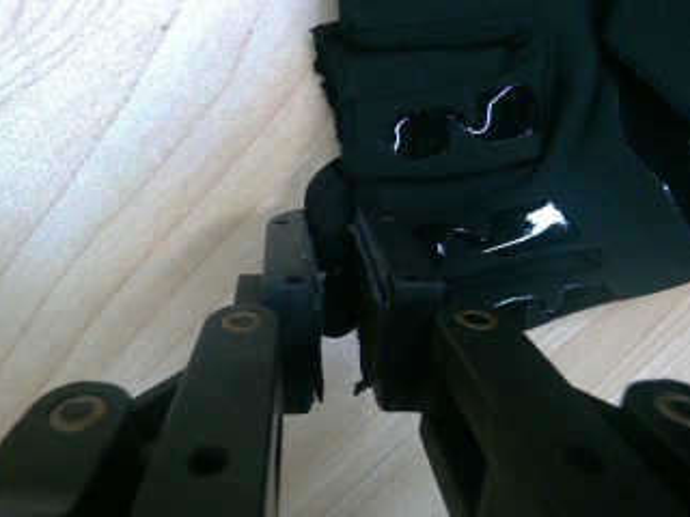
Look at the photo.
The distance from the camera to the spot at pixel x=570, y=188 minus the distance to the spot at pixel x=522, y=429 comes out to 1.5 in.
The spot at pixel x=328, y=87 sits 4.0 in from the camera.
The vector from the black brace at x=531, y=162 to the spot at pixel x=307, y=421 has a length of 3.0 in.
